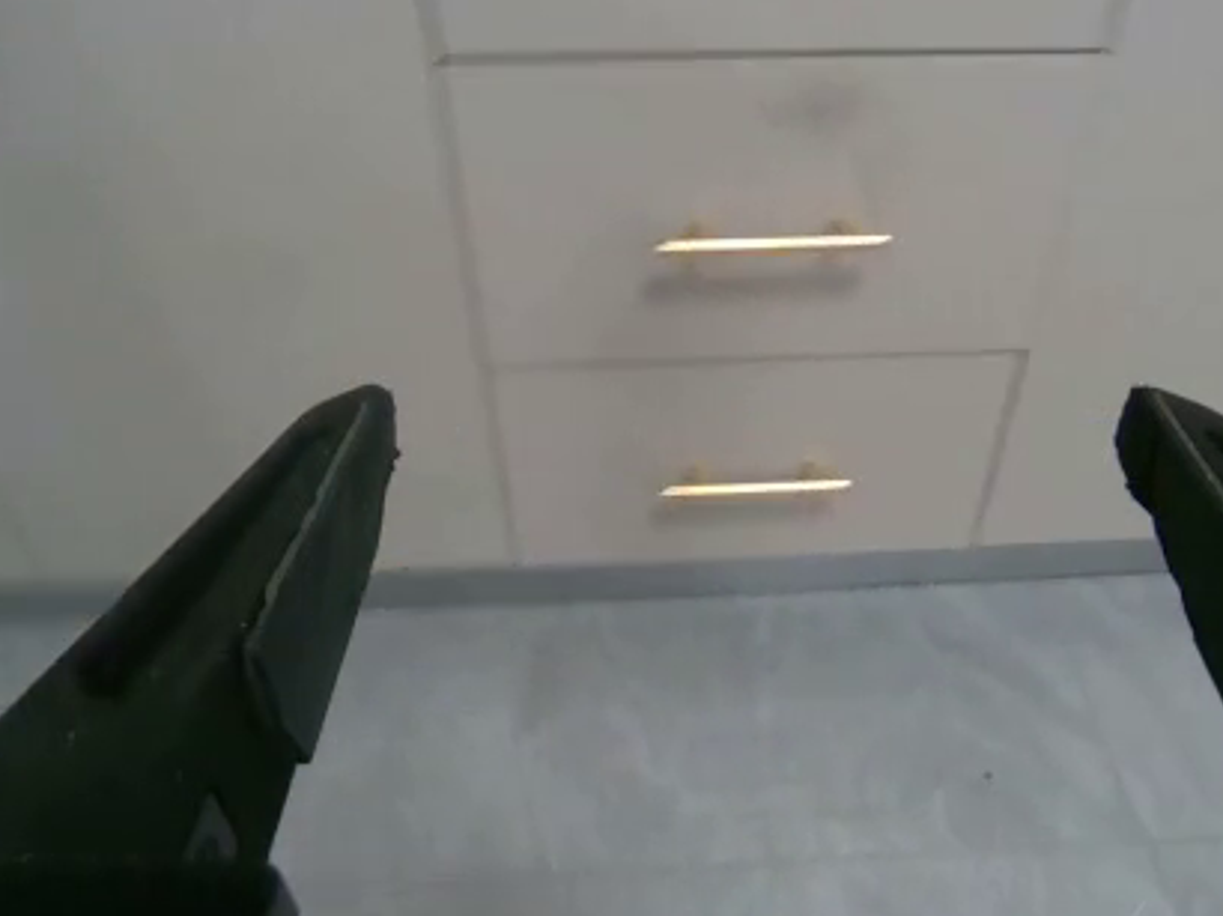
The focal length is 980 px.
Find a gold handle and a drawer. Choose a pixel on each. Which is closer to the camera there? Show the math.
Gold handle: pixel (809, 481), depth ≈ 71.4 cm
Drawer: pixel (911, 150), depth ≈ 57.0 cm
Comparison: 57.0 < 71.4
Answer: drawer
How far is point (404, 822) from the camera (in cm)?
71.8
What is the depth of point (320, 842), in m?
0.709
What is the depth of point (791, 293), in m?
0.625
